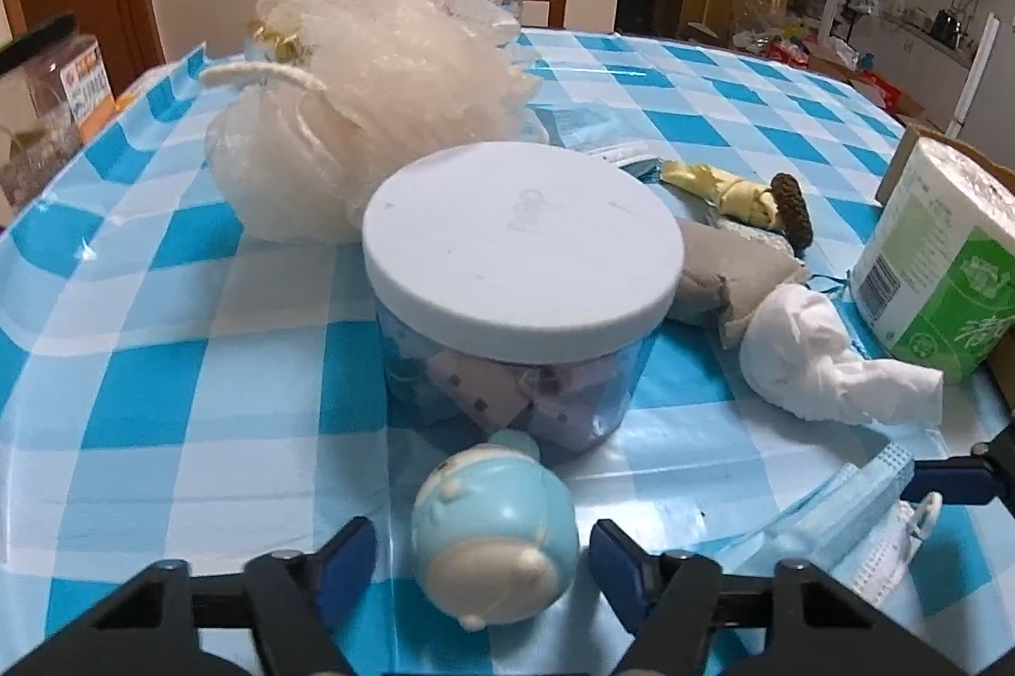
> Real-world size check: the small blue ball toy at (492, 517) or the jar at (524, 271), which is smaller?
small blue ball toy
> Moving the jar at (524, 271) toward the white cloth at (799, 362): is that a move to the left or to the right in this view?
right
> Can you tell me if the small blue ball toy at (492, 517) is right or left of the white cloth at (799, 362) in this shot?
left
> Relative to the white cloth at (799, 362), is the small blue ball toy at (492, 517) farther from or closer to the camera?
closer
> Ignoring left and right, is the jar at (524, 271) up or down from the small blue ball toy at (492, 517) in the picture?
up
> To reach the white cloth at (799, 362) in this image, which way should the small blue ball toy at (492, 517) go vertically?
up
